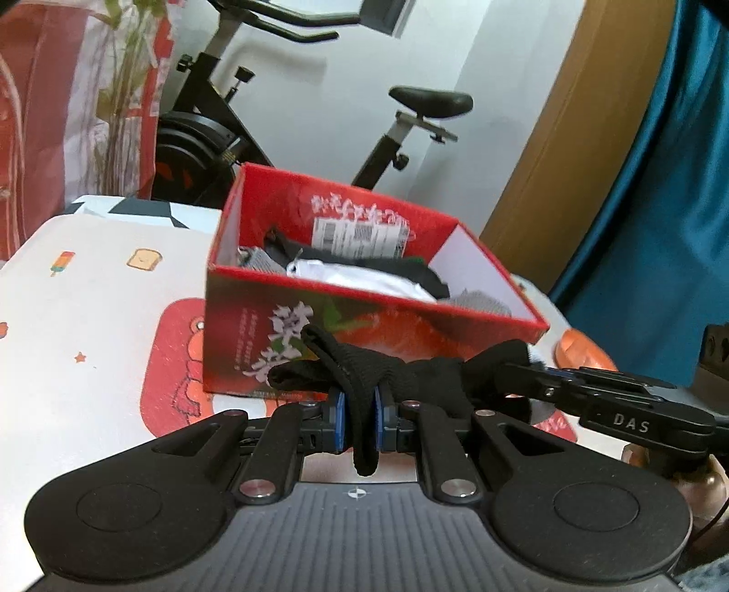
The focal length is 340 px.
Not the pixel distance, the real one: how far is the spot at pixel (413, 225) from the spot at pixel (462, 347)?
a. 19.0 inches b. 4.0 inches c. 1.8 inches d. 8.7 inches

d. 8.7 inches

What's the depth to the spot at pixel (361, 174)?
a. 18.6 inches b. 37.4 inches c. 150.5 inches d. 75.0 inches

b. 37.4 inches

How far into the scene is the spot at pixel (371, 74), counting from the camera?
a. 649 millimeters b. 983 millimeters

b. 983 millimeters

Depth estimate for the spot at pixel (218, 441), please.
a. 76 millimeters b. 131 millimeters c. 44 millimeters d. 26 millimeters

a. 76 millimeters

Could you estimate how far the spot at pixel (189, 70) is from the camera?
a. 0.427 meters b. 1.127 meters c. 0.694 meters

c. 0.694 meters

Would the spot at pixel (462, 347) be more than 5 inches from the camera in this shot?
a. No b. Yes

b. Yes

